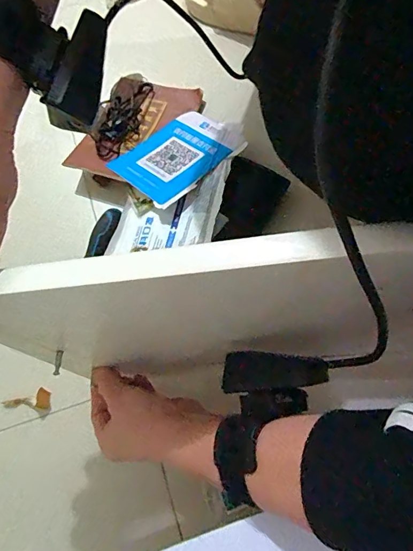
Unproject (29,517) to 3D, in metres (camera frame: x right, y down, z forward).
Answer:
(-0.183, 0.251, 0.435)

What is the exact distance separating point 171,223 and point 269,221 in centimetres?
13.0

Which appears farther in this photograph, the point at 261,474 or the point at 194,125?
the point at 194,125

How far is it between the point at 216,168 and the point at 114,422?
31.4cm

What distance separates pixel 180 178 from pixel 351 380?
32.6 centimetres

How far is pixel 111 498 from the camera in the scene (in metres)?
0.451

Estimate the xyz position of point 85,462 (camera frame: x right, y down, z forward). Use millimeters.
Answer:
(-134, 207, 464)

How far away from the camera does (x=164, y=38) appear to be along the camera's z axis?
0.625 m

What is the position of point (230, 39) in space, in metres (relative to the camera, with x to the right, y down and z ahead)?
(0.035, -0.348, 0.619)

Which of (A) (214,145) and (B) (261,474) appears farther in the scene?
(A) (214,145)

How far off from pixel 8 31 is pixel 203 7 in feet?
1.689

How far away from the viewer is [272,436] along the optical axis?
0.257 metres

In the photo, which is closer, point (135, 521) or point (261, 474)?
point (261, 474)

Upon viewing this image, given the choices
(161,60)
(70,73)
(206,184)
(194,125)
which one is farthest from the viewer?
(161,60)

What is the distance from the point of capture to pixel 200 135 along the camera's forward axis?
0.555m

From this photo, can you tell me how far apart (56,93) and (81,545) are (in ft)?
1.395

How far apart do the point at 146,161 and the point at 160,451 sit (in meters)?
0.358

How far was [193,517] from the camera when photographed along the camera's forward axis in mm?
433

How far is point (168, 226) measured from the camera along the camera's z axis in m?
0.492

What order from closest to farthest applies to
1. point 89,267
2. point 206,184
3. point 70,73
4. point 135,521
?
point 89,267
point 70,73
point 135,521
point 206,184

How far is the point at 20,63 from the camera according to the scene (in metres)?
0.248

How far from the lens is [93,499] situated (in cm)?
45.0

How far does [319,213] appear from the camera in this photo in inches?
20.84
